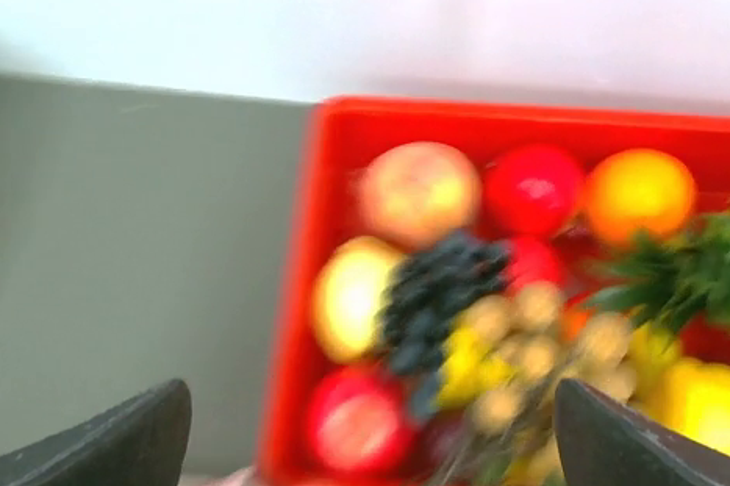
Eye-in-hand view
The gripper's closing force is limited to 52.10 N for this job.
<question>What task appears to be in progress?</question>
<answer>The gripper appears to be positioned to pick an item from, or place one into, a bin of assorted produce.</answer>
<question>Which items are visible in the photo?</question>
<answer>Assorted fruits, dark grapes, green leaves, a red bin and two gripper fingers</answer>
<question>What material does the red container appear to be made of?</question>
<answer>Plastic</answer>
<question>Determine the left-right offset of the tray at <510, 111> from the fingertips. (Unit: millimeters) Use signs: + is right.</question>
<answer>92</answer>
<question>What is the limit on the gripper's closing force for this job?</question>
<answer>The gripper's closing force is limited to 52.10 N.</answer>
